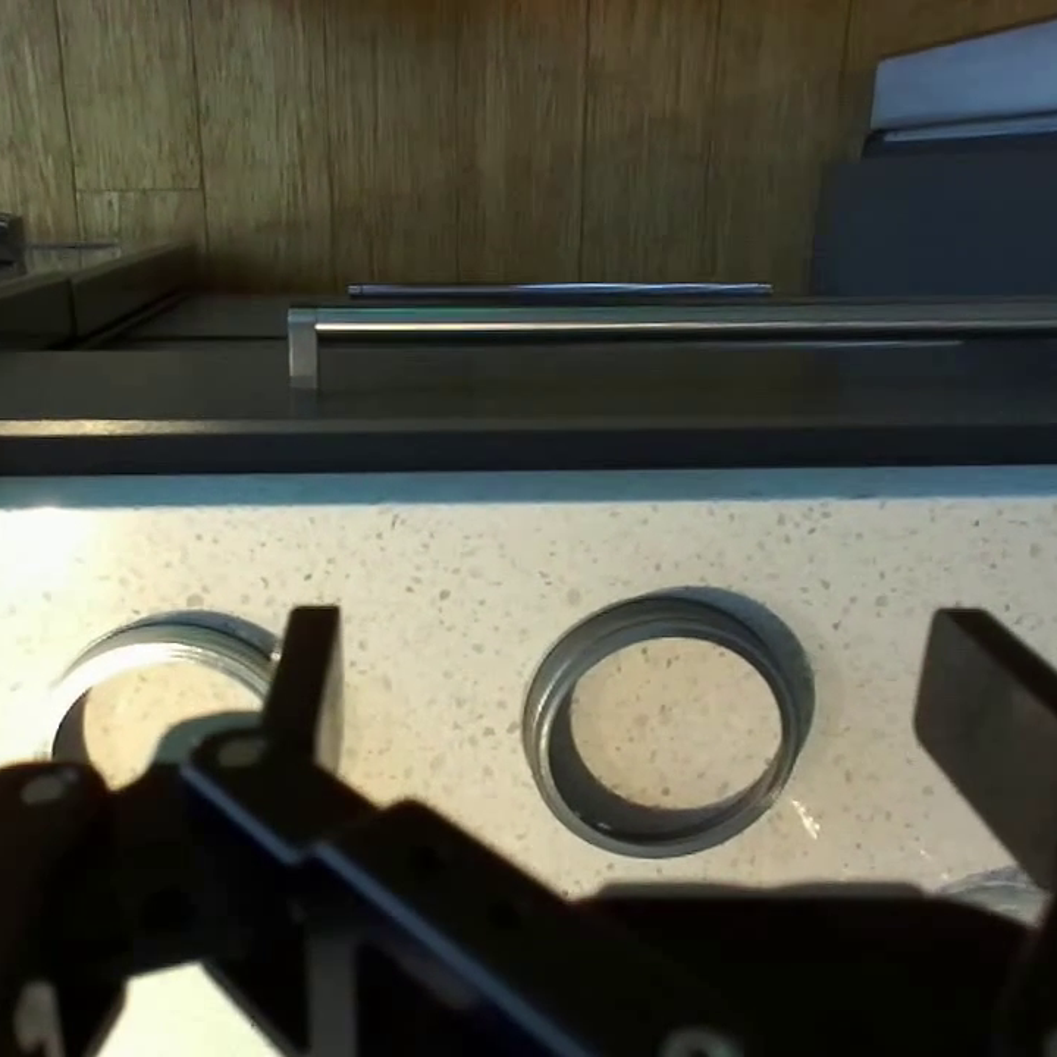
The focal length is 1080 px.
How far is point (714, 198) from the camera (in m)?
1.249
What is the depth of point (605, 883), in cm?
37.7
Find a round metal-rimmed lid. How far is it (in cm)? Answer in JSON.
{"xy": [712, 618], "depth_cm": 34.1}
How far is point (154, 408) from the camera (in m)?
0.374
